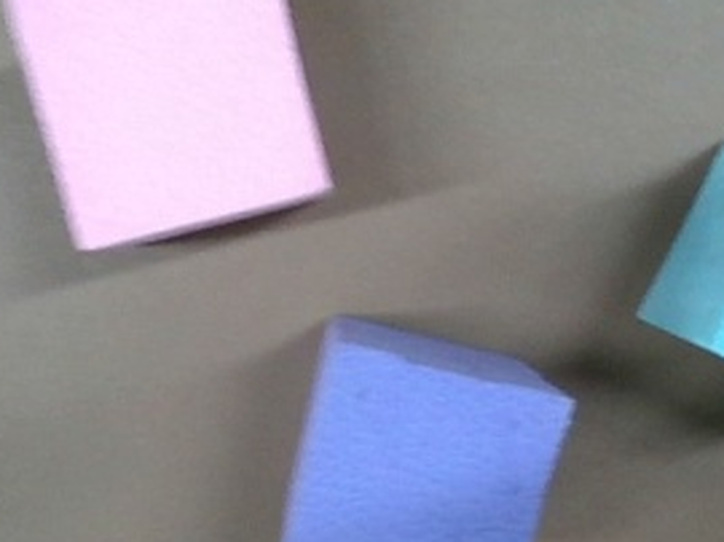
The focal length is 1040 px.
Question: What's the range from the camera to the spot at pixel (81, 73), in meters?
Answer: ~0.240 m

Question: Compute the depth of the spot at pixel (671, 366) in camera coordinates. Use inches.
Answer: ~12.2 in

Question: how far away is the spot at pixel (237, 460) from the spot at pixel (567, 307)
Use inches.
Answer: ~4.3 in

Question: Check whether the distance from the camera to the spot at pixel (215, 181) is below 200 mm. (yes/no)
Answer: no

